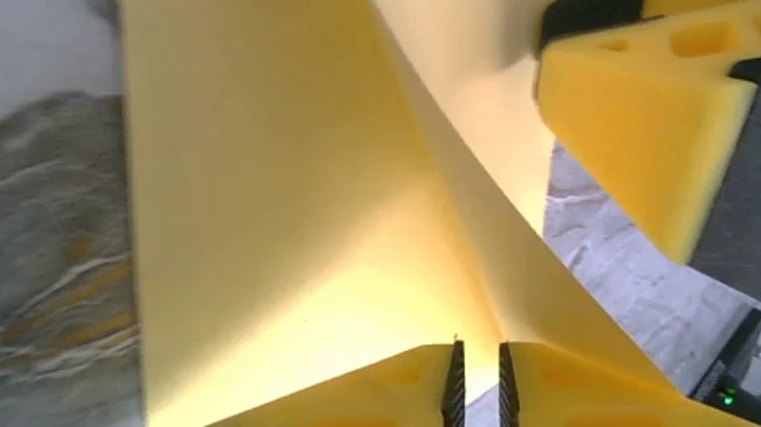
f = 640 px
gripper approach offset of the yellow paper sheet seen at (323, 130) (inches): 0.7
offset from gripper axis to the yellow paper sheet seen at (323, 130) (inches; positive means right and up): [-0.9, 1.2]
